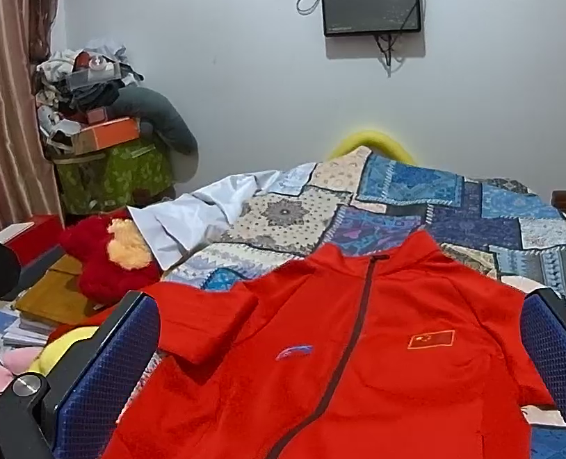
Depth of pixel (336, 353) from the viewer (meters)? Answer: About 0.584 meters.
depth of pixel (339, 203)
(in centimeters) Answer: About 102.8 centimeters.
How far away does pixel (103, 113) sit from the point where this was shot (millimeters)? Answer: About 1650 millimeters.
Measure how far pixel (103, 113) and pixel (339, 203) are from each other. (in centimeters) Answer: About 117.1 centimeters.
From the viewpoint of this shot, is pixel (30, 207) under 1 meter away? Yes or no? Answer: No.
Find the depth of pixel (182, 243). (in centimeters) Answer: About 94.9 centimeters.
